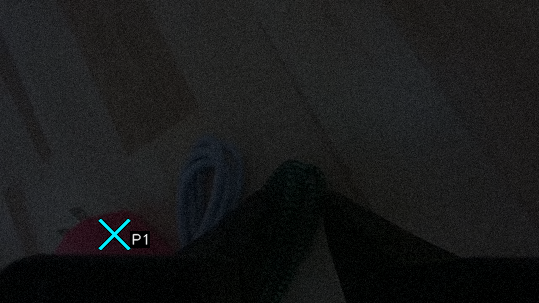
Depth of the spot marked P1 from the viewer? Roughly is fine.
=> Approximately 10 cm.
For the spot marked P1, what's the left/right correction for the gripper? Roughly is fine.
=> 7 cm left.
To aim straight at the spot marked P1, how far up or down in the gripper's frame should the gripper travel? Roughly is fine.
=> 1 cm down.
